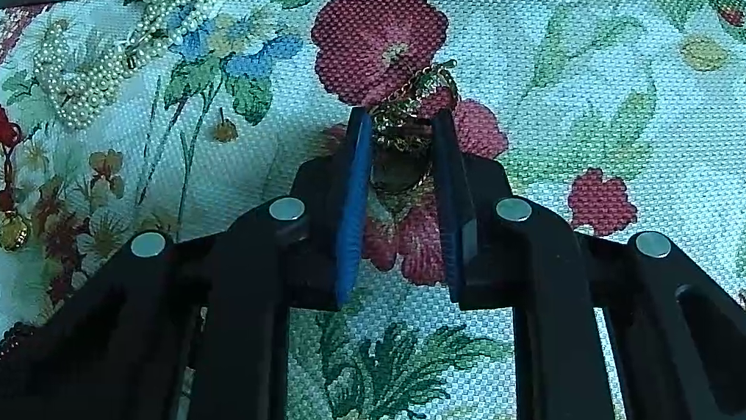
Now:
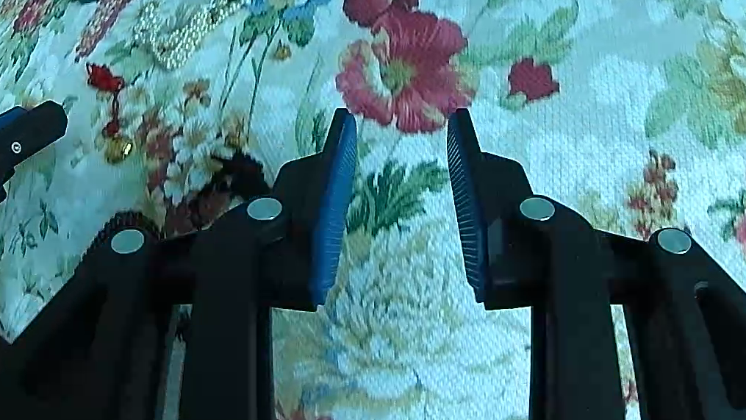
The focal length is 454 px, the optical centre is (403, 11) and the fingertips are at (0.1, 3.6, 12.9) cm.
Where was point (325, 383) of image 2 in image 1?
out of view
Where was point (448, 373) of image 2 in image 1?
out of view
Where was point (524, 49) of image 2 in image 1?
[589, 156]
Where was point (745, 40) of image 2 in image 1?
out of view
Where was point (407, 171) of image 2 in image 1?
[420, 340]
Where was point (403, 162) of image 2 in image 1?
[415, 327]
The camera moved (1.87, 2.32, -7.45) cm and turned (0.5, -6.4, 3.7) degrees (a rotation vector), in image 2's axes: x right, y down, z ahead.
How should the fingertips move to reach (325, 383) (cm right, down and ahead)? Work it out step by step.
Match in image 1: out of view, so can't triangulate
Depth: about 11.9 cm
Right of the camera: about -2.8 cm
Down from the camera: about 13.2 cm
From the fingertips = (right, down, depth) - fingertips = (-2.8, 13.2, 11.9) - (0.1, 3.6, 12.9) = (-2.9, 9.6, -1.0) cm
If I closed now, would that point be between the fingertips? no
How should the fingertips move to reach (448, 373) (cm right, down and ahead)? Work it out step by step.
Match in image 1: out of view, so can't triangulate
Depth: about 11.5 cm
Right of the camera: about 1.5 cm
Down from the camera: about 12.1 cm
From the fingertips = (right, down, depth) - fingertips = (1.5, 12.1, 11.5) - (0.1, 3.6, 12.9) = (1.4, 8.5, -1.4) cm
If I closed now, would that point be between the fingertips? no
